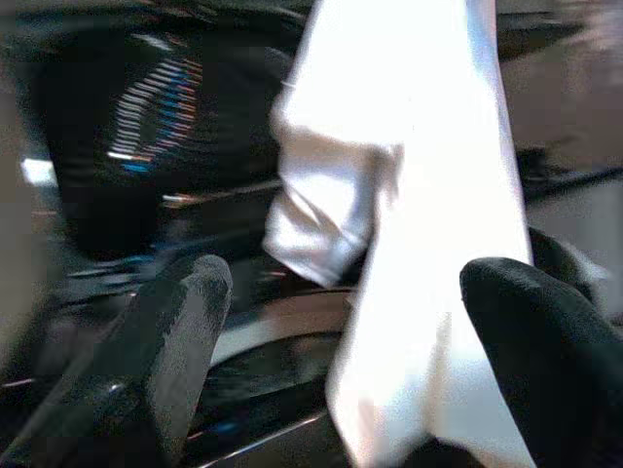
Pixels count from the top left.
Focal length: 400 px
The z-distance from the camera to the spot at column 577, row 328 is 6.5 centimeters.
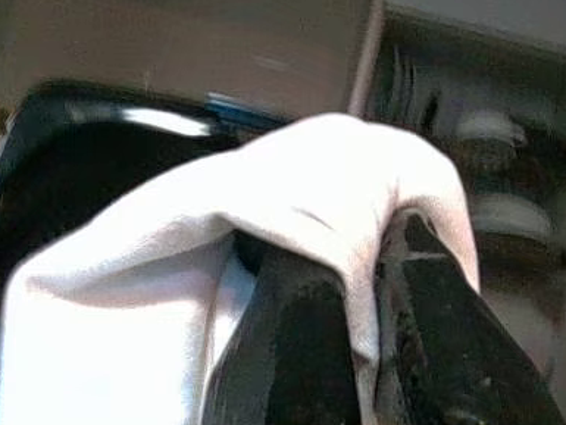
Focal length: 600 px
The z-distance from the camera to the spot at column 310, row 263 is 7.5 centimeters.
